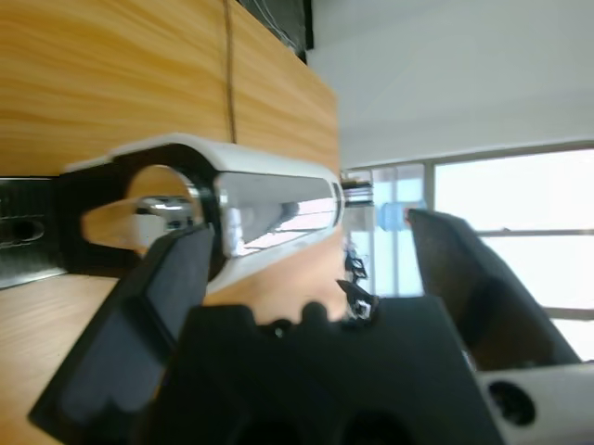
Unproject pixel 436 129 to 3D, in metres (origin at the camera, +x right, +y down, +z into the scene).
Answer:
(1.084, -0.904, 2.237)

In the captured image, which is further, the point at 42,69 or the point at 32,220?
the point at 42,69

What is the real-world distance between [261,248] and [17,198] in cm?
19.8

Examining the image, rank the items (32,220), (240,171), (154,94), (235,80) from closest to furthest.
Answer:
1. (240,171)
2. (32,220)
3. (154,94)
4. (235,80)

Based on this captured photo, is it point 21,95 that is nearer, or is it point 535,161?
point 21,95

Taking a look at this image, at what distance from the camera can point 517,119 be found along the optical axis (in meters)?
2.004

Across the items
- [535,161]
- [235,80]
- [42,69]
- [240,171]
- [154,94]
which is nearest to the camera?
[240,171]

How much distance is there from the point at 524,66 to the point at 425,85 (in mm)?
664

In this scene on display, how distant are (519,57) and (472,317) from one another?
8.910ft

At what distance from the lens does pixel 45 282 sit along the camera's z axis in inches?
9.58

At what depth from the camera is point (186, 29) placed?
0.382 m

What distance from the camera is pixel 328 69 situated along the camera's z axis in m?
2.477

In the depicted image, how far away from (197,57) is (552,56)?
2.576 metres

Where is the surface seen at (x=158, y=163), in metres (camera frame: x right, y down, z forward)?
(-0.089, -0.047, 0.168)

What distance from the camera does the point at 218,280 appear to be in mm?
163

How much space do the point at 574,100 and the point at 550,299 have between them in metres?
1.570

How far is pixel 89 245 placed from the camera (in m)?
0.225

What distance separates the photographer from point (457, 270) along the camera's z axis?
0.282 feet

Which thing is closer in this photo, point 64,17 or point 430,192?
point 64,17

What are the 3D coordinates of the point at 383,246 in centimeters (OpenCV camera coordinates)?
(81.1, 5.7, 277.3)

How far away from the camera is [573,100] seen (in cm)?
184.5

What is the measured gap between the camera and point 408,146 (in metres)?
2.344

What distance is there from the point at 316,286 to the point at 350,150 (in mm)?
2016
